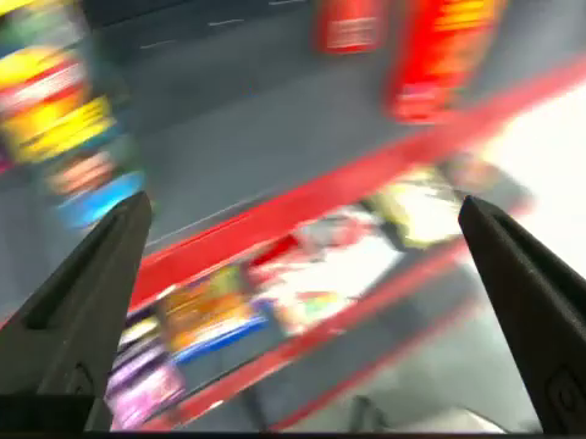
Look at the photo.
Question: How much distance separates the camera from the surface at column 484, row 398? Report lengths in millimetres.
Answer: 1133 millimetres

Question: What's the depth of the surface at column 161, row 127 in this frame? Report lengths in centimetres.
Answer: 42.8 centimetres

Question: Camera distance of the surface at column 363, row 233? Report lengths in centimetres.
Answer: 79.9 centimetres

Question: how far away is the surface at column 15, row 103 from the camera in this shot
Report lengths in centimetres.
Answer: 21.1 centimetres

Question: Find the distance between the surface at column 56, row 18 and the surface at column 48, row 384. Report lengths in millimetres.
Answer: 202 millimetres

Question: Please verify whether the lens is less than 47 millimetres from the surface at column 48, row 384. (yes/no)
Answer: no

